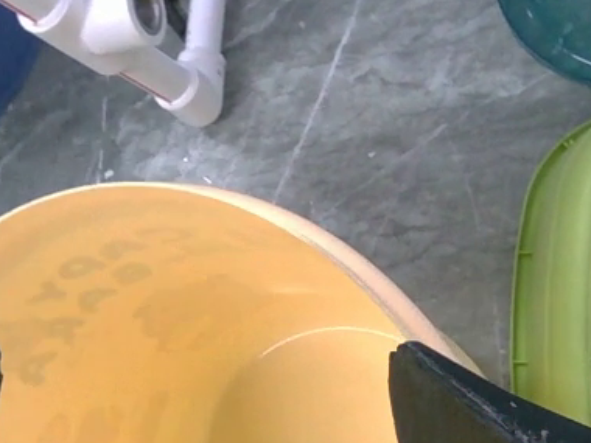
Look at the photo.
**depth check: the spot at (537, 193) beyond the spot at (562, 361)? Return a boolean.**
true

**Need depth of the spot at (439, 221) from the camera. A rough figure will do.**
41 cm

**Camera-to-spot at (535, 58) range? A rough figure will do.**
41 cm

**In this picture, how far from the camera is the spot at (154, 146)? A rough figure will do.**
50 cm

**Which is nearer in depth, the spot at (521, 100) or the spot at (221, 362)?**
the spot at (221, 362)

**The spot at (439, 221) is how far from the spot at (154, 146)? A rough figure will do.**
21 cm

